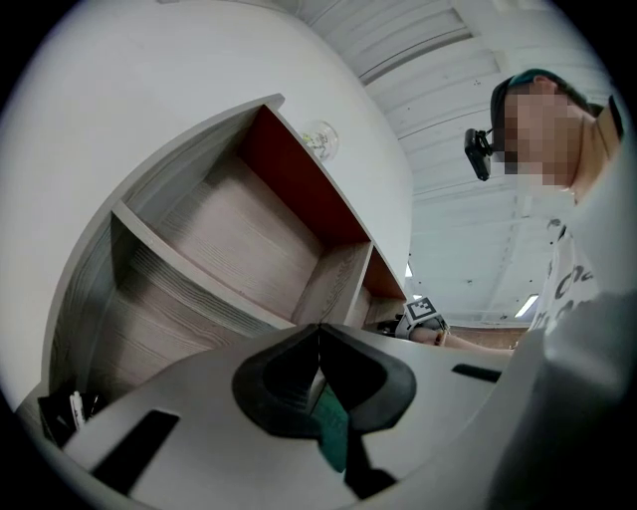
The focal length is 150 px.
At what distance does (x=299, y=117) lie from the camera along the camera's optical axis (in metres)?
0.35

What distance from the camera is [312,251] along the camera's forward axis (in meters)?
0.36

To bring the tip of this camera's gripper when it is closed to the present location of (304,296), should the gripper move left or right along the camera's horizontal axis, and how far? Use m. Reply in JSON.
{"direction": "left", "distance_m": 0.039}

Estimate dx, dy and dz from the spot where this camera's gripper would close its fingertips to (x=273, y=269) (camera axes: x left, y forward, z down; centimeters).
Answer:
(9.7, 18.2, -2.3)

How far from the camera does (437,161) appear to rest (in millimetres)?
1183

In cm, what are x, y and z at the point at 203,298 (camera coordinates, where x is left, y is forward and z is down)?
(18.0, 19.9, 7.0)

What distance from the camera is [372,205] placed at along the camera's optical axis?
59.5 centimetres

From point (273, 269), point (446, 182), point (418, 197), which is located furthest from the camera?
point (418, 197)

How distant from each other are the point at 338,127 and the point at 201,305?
0.70 metres

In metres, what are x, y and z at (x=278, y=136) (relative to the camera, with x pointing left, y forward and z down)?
(0.058, 0.184, -0.172)

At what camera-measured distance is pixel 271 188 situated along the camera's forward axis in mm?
289

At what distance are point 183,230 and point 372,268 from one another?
0.41 metres

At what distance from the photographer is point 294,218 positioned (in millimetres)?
328

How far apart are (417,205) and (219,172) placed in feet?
7.10

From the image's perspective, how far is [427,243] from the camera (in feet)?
7.15

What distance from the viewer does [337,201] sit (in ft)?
0.81

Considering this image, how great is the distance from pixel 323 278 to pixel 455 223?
2.36 metres

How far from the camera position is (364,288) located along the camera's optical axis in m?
0.51

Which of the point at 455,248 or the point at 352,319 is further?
the point at 455,248

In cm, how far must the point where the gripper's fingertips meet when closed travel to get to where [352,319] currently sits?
39.9

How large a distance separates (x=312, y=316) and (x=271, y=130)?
12.57 inches

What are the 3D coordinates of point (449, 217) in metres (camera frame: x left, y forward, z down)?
(-1.772, 1.623, -0.492)

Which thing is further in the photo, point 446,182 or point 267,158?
point 446,182

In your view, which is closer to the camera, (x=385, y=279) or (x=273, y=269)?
(x=273, y=269)

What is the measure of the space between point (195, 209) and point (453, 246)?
9.793 feet

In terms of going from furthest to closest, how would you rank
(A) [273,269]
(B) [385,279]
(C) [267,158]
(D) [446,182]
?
(D) [446,182]
(B) [385,279]
(A) [273,269]
(C) [267,158]

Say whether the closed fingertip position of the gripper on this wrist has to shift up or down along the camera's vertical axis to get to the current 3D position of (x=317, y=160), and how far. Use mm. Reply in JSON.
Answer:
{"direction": "up", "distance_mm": 193}
